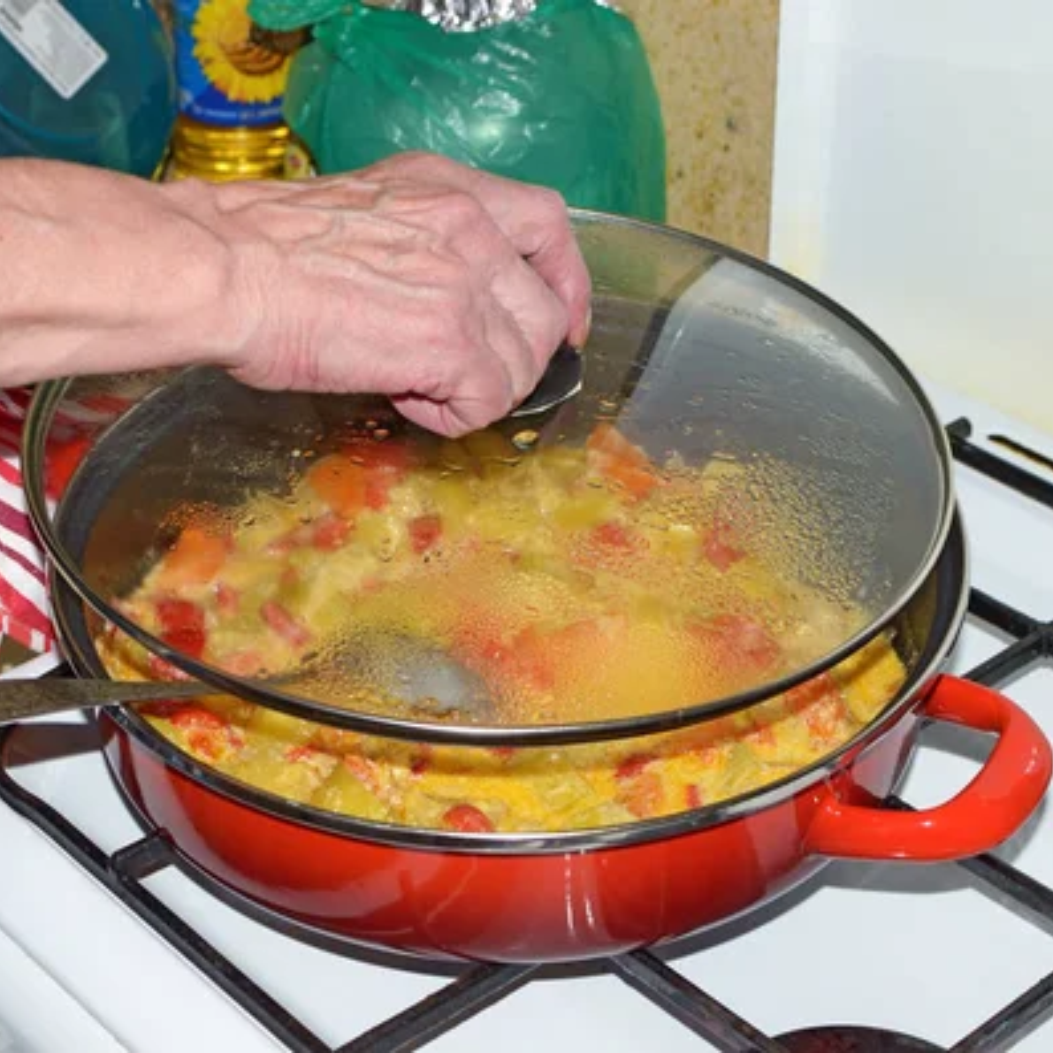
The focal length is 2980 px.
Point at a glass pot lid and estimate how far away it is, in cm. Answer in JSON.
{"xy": [518, 523], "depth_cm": 96.1}
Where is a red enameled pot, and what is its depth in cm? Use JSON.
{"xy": [595, 866], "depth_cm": 86.8}
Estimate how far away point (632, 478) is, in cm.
97.6
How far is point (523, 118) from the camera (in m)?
1.245
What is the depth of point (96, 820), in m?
0.997
